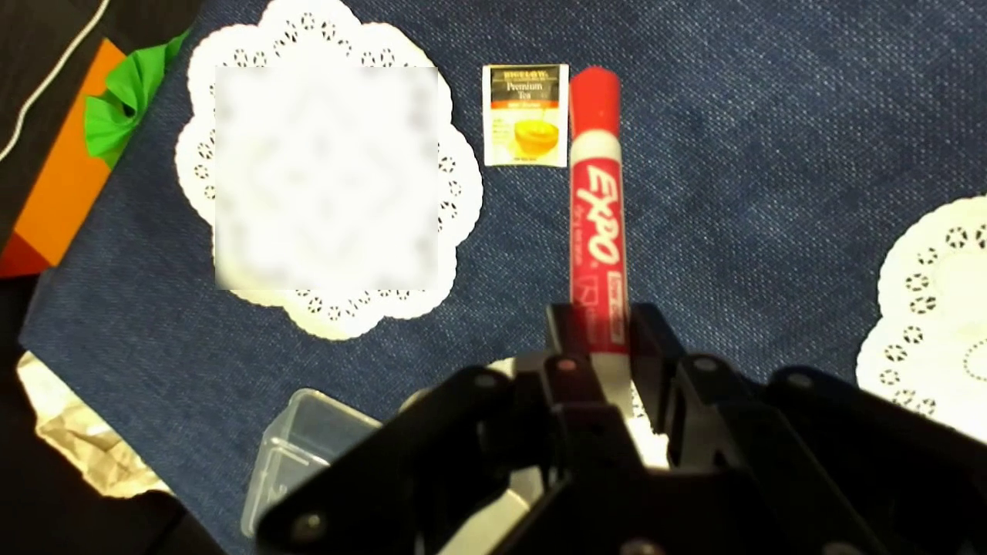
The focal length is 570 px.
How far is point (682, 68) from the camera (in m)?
0.342
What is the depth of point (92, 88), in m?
1.252
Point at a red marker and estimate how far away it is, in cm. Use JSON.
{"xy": [597, 253], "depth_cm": 17.3}
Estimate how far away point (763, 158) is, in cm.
34.6
